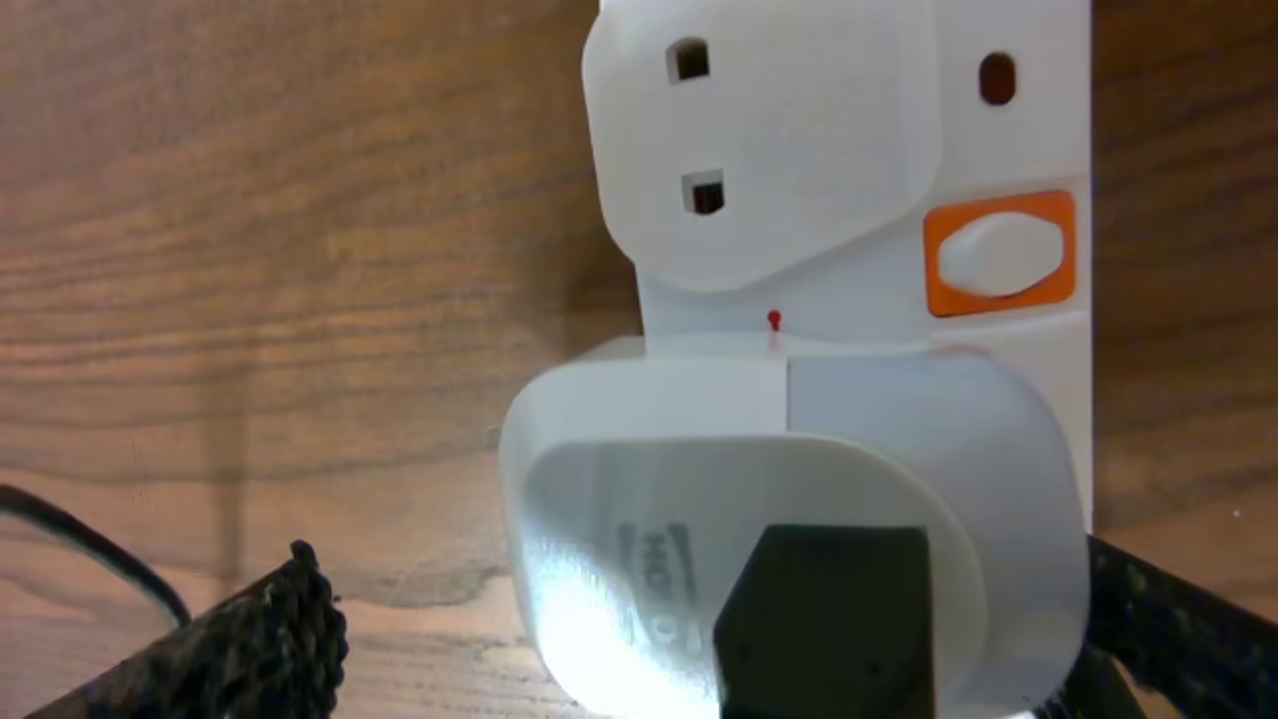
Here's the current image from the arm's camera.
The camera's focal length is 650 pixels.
(1) distance from the socket near (1019, 120) to the orange-framed switch near (1001, 254)?
Options: 1.7 cm | 3.1 cm
Solution: 1.7 cm
(2) How much is the width of the orange-framed switch in centimeters?
Solution: 2.1 cm
